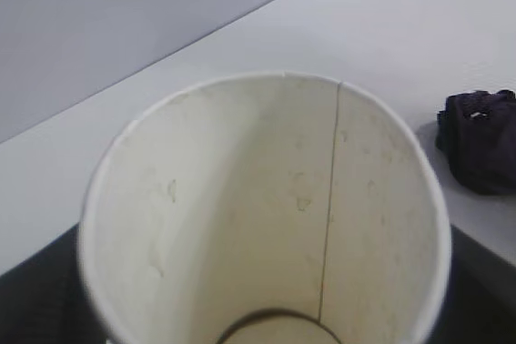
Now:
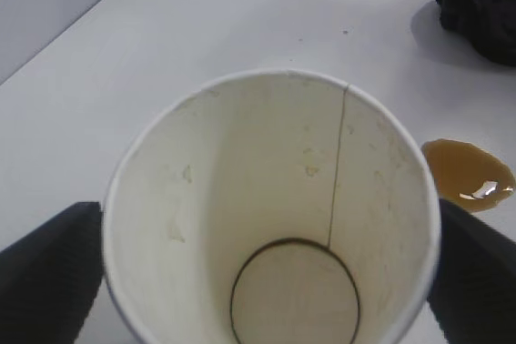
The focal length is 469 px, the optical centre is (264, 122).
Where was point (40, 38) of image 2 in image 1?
[134, 63]
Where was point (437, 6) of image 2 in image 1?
[436, 128]
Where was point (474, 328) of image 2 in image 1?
on the gripper
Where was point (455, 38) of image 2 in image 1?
[442, 156]
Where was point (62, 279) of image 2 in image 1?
on the gripper
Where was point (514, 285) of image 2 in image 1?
on the gripper
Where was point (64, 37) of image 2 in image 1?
[151, 66]
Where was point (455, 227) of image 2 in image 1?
on the gripper
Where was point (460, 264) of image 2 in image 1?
on the gripper
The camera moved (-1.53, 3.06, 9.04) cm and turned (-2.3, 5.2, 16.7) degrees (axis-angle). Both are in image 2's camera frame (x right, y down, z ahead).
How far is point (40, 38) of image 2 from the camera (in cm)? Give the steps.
In image 1: (134, 63)
Lens distortion: small
Corrected for the turn = (134, 63) rotated by (2.3, -5.2, -16.7) degrees = (72, 90)
Disparity in y = 90 - 38 = 52 px
Pixels from centre = 90 - 122 = -32 px
Depth = (focal length * move down - pixels from centre * move ahead) / disparity = (469 * 3.06 - (-32) * 9.04) / 52 = (1435.14 - (-289.28)) / 52 = 1724.42 / 52 = 33.2 cm
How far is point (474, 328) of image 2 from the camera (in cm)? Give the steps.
In image 1: it moves with the camera, so can't triangulate
Depth ~ 9.7 cm
